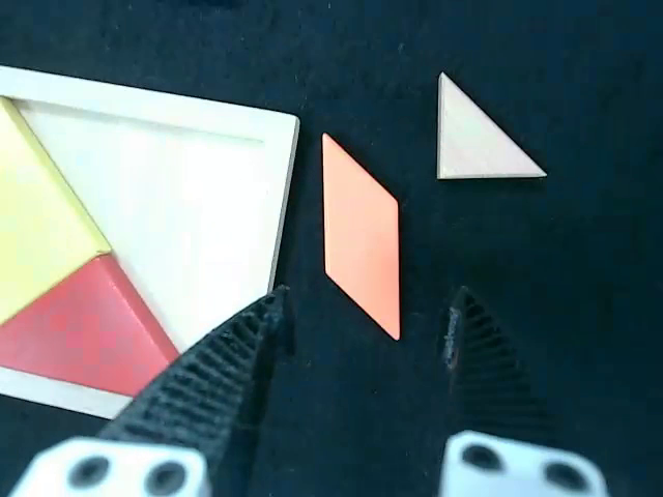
Query: Going by depth from the camera, is the surface at (490, 443) the nearer one relative to the surface at (107, 376)? (yes/no)
Result: yes
Query: 0.12 m: is the surface at (307, 359) farther than that from the camera? (yes/no)
Result: yes
Query: The surface at (328, 281) is how far from the surface at (31, 206)? Answer in a sentence.
Result: That's roughly 0.118 m.
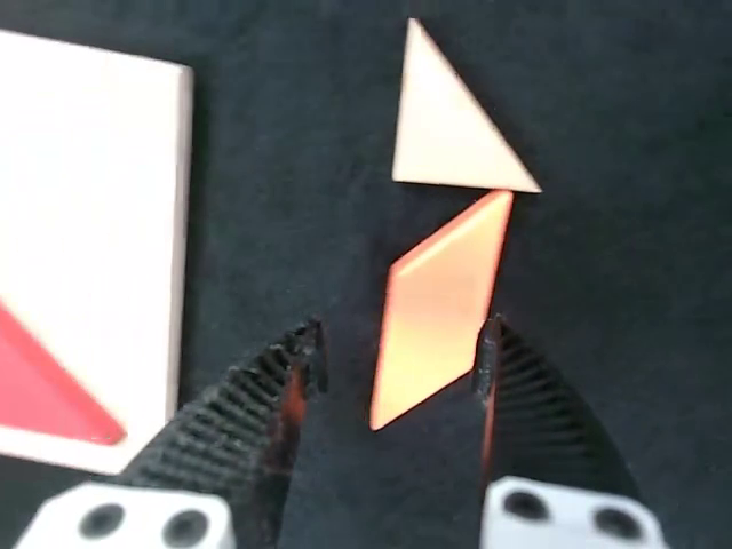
Query: Going by depth from the camera, is the surface at (405, 82) the nearer one relative to the surface at (284, 311)? (yes/no)
Result: yes
Query: 0.31 m: is the surface at (655, 61) farther than that from the camera? (yes/no)
Result: no
Query: The surface at (725, 208) is how far from the surface at (191, 329)? Answer in a sentence.
Result: That's roughly 0.149 m.
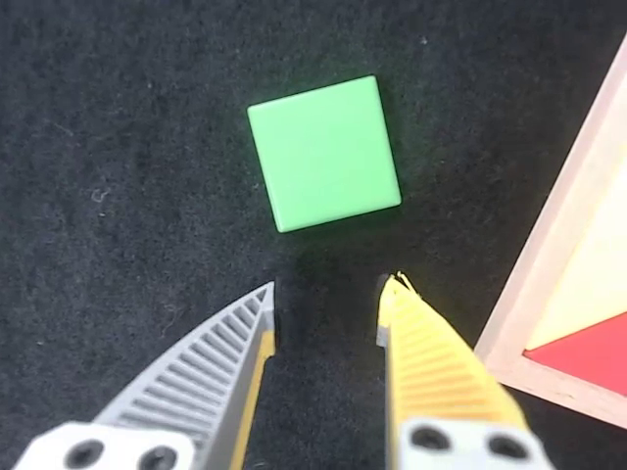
Query: 0.2 m: is the surface at (232, 46) farther than that from the camera? (yes/no)
Result: no
Query: The surface at (313, 242) is how far from the surface at (412, 262)? Answer in a sentence.
Result: That's roughly 0.031 m.
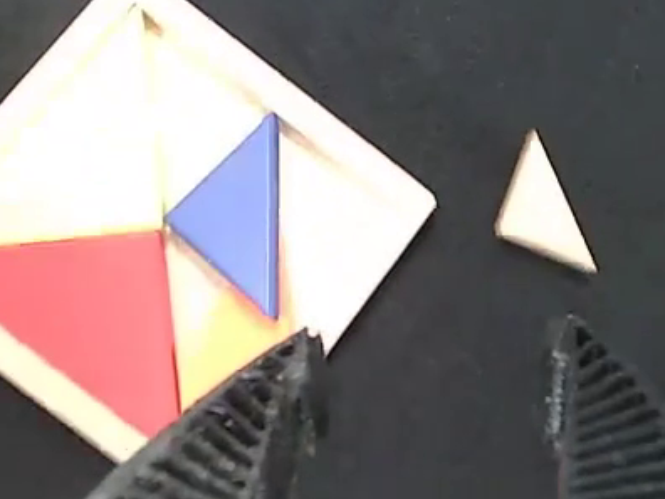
Query: 0.1 m: is the surface at (109, 335) farther than that from the camera? (yes/no)
Result: yes
Query: The surface at (109, 335) is how far from the surface at (279, 236)? Answer in a sentence.
Result: That's roughly 0.060 m.
